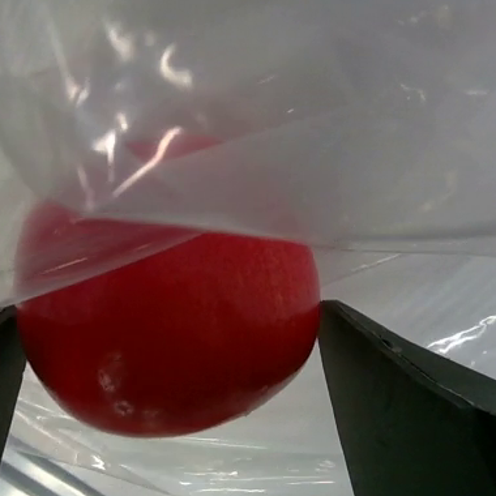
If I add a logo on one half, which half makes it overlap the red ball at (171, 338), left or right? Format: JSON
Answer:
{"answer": "left"}
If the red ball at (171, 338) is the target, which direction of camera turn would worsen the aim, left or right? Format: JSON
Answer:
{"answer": "right"}
